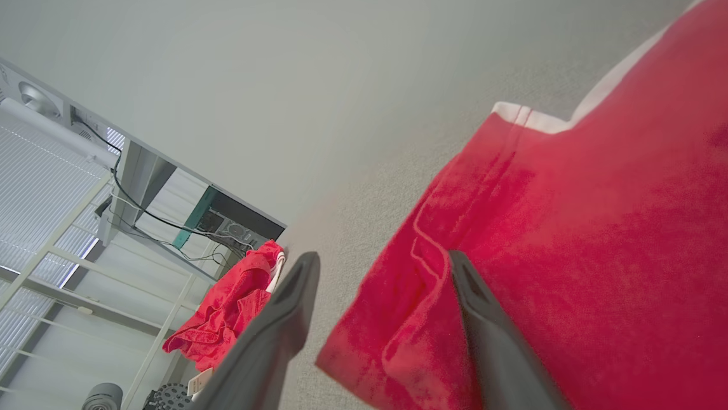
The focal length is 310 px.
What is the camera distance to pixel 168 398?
155.8 centimetres

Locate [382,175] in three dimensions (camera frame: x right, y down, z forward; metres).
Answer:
(0.019, -0.032, 0.348)

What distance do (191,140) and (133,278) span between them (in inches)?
74.35

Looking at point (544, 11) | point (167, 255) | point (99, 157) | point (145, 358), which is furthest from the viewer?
point (145, 358)

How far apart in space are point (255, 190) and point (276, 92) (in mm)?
344

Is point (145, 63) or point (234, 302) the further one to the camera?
point (145, 63)

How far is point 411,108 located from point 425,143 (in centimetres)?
36.9

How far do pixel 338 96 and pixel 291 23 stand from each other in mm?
150

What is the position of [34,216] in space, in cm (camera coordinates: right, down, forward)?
(-203.6, 6.8, 193.3)

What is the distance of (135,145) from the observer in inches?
38.07

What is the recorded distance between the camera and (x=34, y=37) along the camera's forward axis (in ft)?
2.302

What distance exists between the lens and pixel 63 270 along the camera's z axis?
1933 millimetres

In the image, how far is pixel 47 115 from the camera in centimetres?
103.9

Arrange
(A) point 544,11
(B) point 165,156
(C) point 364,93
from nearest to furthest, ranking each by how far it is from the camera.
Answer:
1. (A) point 544,11
2. (C) point 364,93
3. (B) point 165,156

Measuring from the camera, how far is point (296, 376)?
246 millimetres

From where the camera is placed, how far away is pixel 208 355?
1.335ft

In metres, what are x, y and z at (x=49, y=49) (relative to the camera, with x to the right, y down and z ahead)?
(-0.700, -0.347, 0.719)

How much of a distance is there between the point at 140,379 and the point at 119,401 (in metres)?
0.628

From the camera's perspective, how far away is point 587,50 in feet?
0.651

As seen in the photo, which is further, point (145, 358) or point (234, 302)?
point (145, 358)

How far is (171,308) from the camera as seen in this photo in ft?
7.352

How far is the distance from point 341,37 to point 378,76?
93 mm

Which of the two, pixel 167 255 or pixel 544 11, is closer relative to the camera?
pixel 544 11
